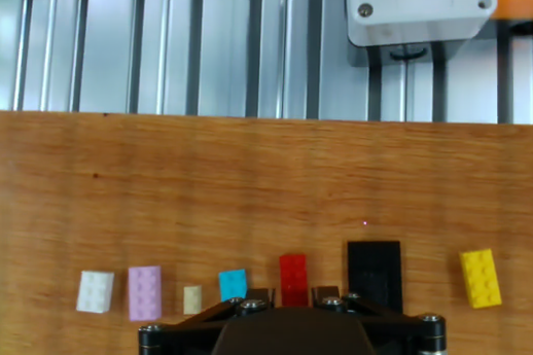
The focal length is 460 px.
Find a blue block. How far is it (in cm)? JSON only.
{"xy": [233, 278], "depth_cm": 28.9}
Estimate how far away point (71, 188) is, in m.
0.31
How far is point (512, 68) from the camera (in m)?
0.29
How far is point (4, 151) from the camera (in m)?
0.31
